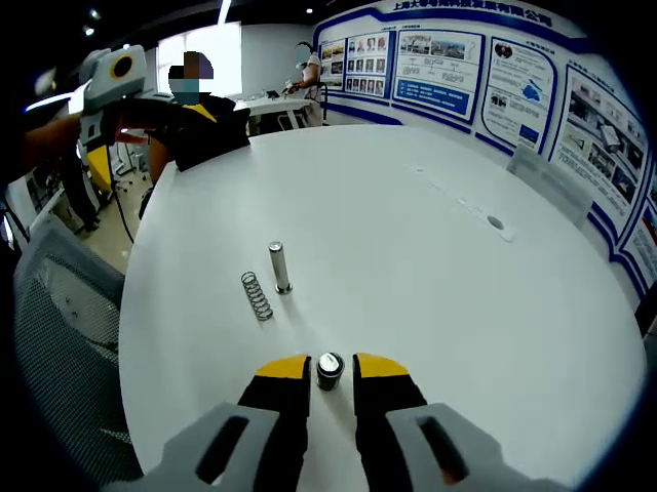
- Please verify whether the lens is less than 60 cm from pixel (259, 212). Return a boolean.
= true
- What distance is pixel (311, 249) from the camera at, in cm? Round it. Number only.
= 25
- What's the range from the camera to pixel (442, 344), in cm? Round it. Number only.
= 17
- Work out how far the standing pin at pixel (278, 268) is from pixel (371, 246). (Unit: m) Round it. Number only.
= 0.12
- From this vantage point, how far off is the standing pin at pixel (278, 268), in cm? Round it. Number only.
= 18
